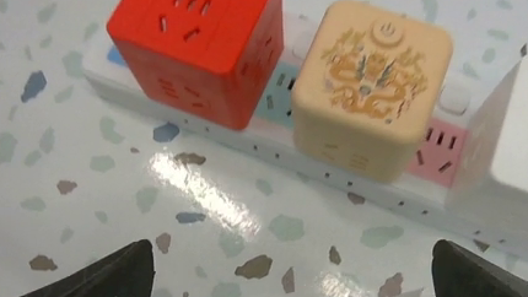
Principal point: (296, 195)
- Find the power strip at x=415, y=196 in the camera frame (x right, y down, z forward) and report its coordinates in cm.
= (6.0, 0.1, 24.3)
